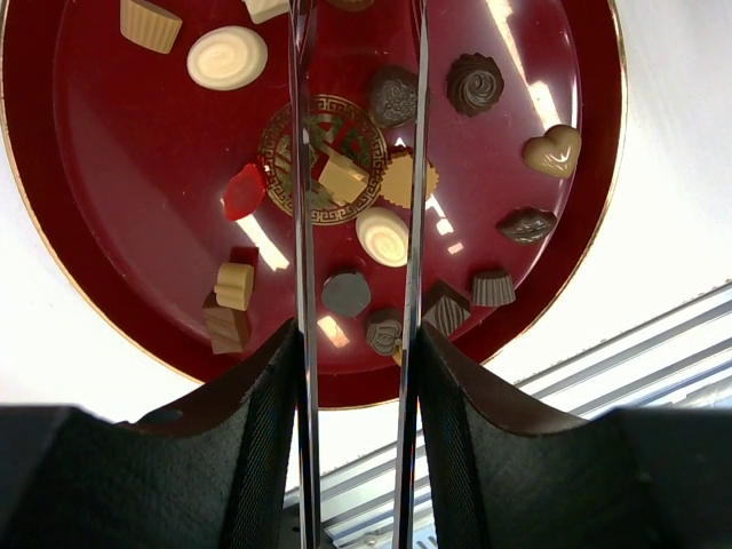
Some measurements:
Q1. After the wrist spins the camera 180 degrees about its viewing axis, where does the plate @ (128,151) appear, left or right?
A1. right

Q2. Which side of the image centre is crowded by the plate @ (128,151), left or right?
A2. left

